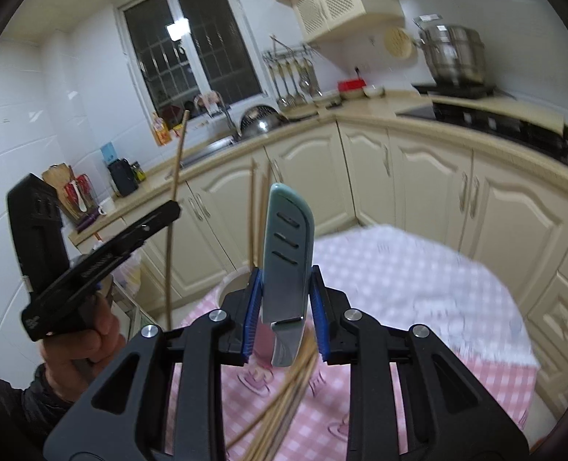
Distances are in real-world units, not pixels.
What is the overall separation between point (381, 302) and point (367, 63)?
1.699 metres

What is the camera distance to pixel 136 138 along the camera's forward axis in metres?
1.278

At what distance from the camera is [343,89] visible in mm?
1415

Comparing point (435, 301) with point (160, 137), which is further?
point (160, 137)

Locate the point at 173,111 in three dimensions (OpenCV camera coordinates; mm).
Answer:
(-827, -869, 1372)

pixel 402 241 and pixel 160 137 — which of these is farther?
pixel 160 137

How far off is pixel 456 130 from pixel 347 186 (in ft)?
2.874

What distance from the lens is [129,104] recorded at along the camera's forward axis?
1.145 metres

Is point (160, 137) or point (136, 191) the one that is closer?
point (136, 191)

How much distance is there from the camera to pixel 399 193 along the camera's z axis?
0.933m

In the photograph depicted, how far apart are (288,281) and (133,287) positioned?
51.75 inches

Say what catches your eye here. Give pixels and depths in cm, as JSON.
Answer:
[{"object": "pink checked tablecloth", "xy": [411, 283], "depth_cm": 29.8}, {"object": "pale blue-green handle", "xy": [287, 240], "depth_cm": 9.9}]

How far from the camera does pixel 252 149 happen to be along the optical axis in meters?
1.070

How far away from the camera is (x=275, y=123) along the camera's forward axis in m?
1.162

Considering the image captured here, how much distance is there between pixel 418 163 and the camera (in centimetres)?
72.0

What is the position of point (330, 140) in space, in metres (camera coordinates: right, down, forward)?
(0.259, -0.497, 1.173)

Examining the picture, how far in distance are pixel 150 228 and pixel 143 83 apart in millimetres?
1739

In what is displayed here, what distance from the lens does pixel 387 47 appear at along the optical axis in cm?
95.9
